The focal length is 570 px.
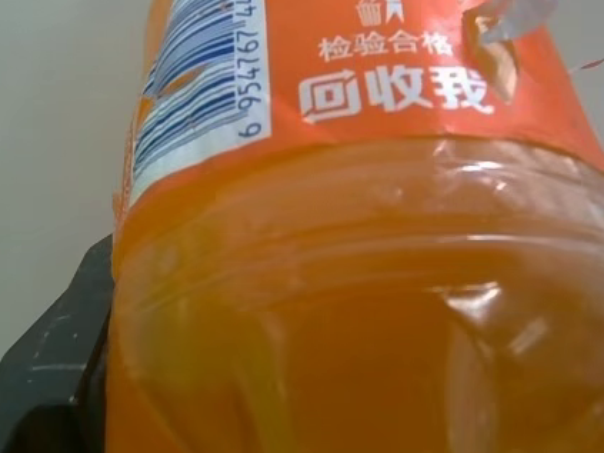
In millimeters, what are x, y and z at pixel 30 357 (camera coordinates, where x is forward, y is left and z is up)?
(64, 31, -15)

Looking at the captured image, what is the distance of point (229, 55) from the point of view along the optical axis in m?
0.062

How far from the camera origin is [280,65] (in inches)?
2.31

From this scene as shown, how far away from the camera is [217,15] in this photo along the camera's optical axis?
0.066 m

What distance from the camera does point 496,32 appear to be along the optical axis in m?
0.063

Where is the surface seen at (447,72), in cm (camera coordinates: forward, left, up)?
(5.8, -1.5, 1.6)

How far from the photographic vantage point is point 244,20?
6.3cm

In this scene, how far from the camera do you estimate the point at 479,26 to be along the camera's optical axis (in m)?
0.062

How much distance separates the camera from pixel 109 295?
0.069 meters

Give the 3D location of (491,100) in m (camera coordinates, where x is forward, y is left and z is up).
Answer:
(0.058, -0.020, 0.013)

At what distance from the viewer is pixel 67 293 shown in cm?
7.0

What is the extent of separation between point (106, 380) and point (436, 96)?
4.7 centimetres

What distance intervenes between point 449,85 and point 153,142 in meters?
0.033

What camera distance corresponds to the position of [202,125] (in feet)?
0.195
